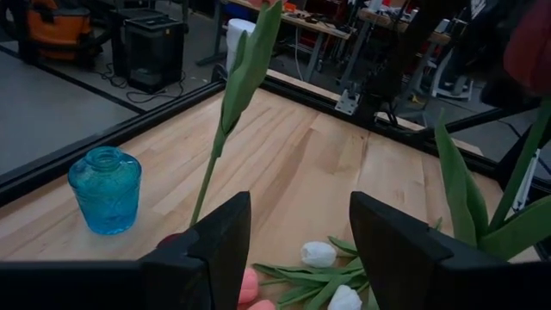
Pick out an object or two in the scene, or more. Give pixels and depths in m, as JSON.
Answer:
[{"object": "blue vase", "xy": [106, 189], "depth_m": 0.290}]

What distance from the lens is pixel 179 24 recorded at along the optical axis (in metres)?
2.299

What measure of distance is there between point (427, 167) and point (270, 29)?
612mm

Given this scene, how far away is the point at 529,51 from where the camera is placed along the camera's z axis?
135 mm

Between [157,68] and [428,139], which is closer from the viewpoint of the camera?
[428,139]

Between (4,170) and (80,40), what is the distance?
1.351 metres

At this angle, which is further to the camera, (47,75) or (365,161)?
(47,75)

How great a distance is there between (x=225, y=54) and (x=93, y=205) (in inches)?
127.01

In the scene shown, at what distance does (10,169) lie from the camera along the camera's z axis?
1.370 meters

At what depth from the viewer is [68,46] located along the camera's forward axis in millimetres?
2152

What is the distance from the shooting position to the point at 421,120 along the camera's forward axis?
3.027 m

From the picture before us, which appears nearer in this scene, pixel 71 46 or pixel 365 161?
pixel 365 161

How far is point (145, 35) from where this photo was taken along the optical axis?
205.2 cm

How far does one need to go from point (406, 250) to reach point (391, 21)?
2545 millimetres

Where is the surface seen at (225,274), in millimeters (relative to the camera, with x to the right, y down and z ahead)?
(-13, 30, 72)

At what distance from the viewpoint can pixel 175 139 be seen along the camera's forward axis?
1.680 ft

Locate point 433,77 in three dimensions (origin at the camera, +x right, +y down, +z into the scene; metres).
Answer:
(1.537, -0.782, 2.720)

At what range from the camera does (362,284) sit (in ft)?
1.159
